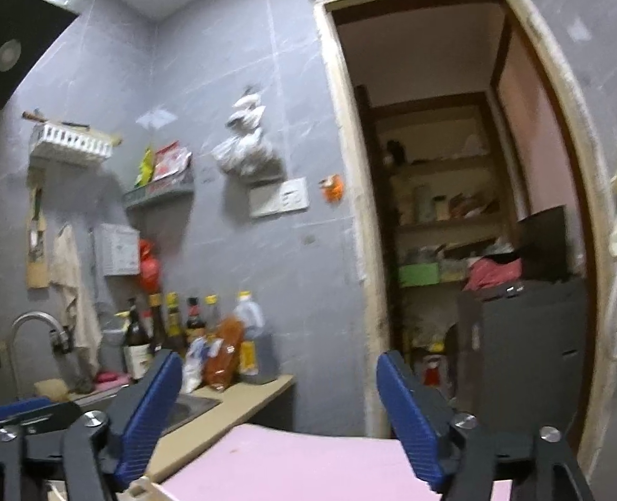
Q: Need to know the nearer one: the surface at x=164, y=17 or the surface at x=455, y=173.
A: the surface at x=164, y=17
Q: Find the depth of the surface at x=319, y=140. Use m. A rough figure will do.
A: 0.88 metres
Q: does the surface at x=341, y=159 sit further than 0.6 metres away from the lens
Reply YES or NO.
A: YES
Q: Need depth of the surface at x=444, y=136 from the camera. Use m. A rough figure will do.
A: 1.99 metres
Q: Is the surface at x=500, y=89 located more distant from the camera compared to the surface at x=260, y=74? Reply YES or NO.
A: YES
